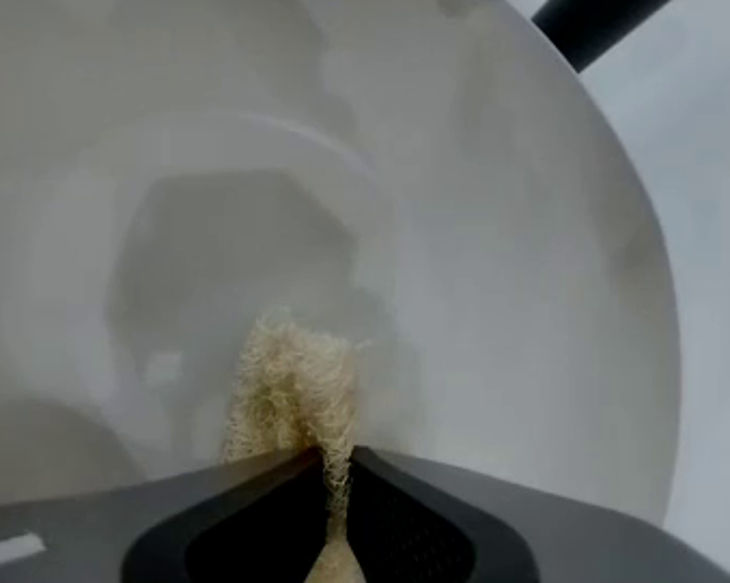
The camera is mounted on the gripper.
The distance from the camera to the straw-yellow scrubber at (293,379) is 11.2 centimeters.
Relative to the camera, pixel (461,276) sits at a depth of 14.5 centimeters.
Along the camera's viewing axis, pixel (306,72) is 12.5 centimeters out.
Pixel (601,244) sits 11.9 centimeters from the camera.
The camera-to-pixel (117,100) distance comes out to 10.2 centimeters.
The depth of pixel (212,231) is 12.1 centimeters.
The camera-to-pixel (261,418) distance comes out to 11.6 centimeters.
